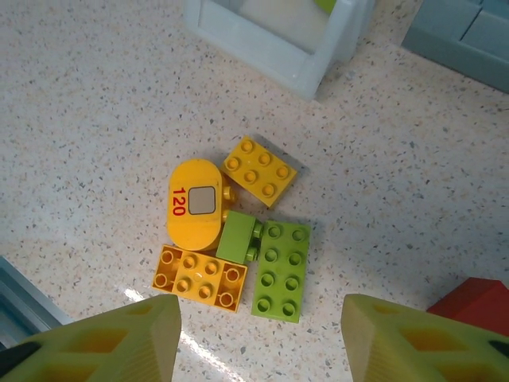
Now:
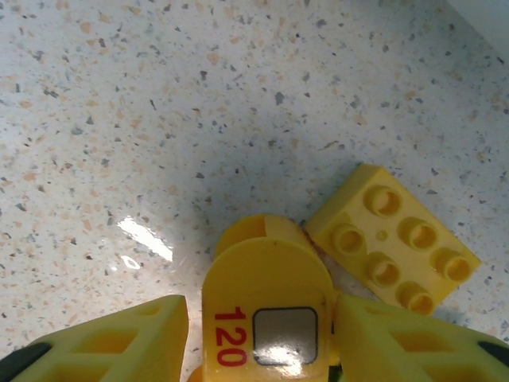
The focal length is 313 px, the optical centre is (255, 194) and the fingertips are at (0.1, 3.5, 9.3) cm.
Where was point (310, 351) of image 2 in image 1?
[212, 207]
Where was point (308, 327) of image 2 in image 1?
[211, 195]
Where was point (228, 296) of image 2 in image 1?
[179, 183]
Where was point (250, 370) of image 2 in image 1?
[186, 217]
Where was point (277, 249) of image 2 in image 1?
[199, 162]
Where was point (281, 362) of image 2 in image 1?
[199, 212]
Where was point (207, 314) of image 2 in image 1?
[170, 191]
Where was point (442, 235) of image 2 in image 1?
[275, 159]
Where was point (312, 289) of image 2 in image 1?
[213, 178]
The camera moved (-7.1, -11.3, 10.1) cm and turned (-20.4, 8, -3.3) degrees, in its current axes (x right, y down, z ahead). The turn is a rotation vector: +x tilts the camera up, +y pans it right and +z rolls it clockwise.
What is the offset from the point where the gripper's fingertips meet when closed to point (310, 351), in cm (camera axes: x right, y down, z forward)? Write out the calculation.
Match in image 1: (212, 207)
Lens distortion: small
Corrected for the turn = (212, 207) rotated by (20.4, -8, 3.3) degrees = (165, 86)
Parallax in y = 86 - 351 = -265 px
Pixels from centre = 86 - 194 = -108 px
Depth = (focal length * move down - pixels from centre * move ahead) / parallax = (313 * (-11.3) - (-108) * 10.1) / (-265) = (-3536.9 - (-1090.8)) / (-265) = -2446.1 / (-265) = 9.2 cm
Right of the camera = (x - centre x) * depth / focal length = (310 - 255) * 9.2 / 313 = 1.6 cm
Down from the camera = (y - centre y) * depth / focal length = (351 - 194) * 9.2 / 313 = 4.6 cm
Offset = (right, down, depth) - fingertips = (1.6, 4.6, 9.2) - (0.1, 3.5, 9.3) = (1.5, 1.1, -0.1) cm
Would closing now pinch that exact spot? maybe
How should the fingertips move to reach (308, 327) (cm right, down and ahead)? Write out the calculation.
Match in image 1: (211, 195)
Lens distortion: small
Corrected for the turn = (211, 195) rotated by (20.4, -8, 3.3) degrees = (164, 72)
Parallax in y = 72 - 327 = -255 px
Pixels from centre = 72 - 194 = -122 px
Depth = (focal length * move down - pixels from centre * move ahead) / parallax = (313 * (-11.3) - (-122) * 10.1) / (-255) = (-3536.9 - (-1232.2)) / (-255) = -2304.7 / (-255) = 9.0 cm
Right of the camera = (x - centre x) * depth / focal length = (308 - 255) * 9.0 / 313 = 1.5 cm
Down from the camera = (y - centre y) * depth / focal length = (327 - 194) * 9.0 / 313 = 3.8 cm
Offset = (right, down, depth) - fingertips = (1.5, 3.8, 9.0) - (0.1, 3.5, 9.3) = (1.4, 0.3, -0.3) cm
Would closing now pinch that exact spot? yes
